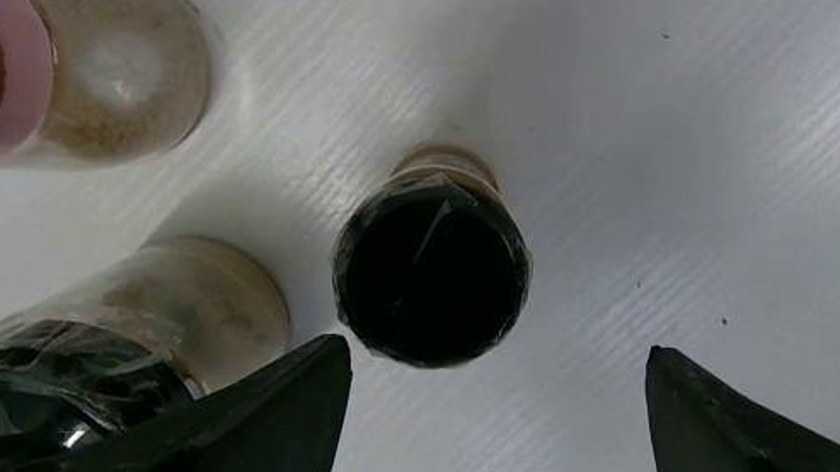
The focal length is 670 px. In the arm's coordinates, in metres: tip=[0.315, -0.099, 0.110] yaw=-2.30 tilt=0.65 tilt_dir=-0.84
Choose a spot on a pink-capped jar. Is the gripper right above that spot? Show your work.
Pink-capped jar: pixel (91, 51)
Spot straight below the gripper: (494, 355)
Offset right in the picture ≈ -0.096 m
Offset up in the picture ≈ 0.067 m
Picture right, in the arm's axes = (cos(yaw), sin(yaw)) = (cos(-2.30), sin(-2.30)) = (-0.666, -0.746)
Picture up, in the arm's axes = (-sin(yaw), cos(yaw)) = (0.746, -0.666)
Move = offset right × picture right + offset up × picture up = -0.096 × (-0.666, -0.746) + 0.067 × (0.746, -0.666) = (0.114, 0.027) m
Target = tip + move = (0.315, -0.099) + (0.114, 0.027) = (0.429, -0.072) m
Length of the move = √(0.114² + 0.027²) = 0.117 m
Lined up (within 0.02 m)? 0.117 ≥ 0.02, so no
